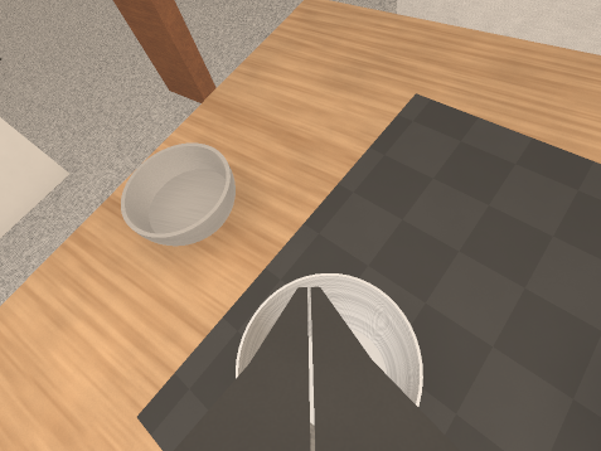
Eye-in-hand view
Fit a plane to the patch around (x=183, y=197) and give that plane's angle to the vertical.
90 deg
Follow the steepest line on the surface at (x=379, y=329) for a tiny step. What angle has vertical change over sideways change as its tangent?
75 deg
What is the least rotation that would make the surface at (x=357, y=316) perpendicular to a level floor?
15 deg
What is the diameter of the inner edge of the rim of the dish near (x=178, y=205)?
73 mm
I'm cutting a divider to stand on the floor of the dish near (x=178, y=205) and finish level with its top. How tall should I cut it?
22 mm
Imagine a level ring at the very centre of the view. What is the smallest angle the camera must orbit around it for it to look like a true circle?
30 deg
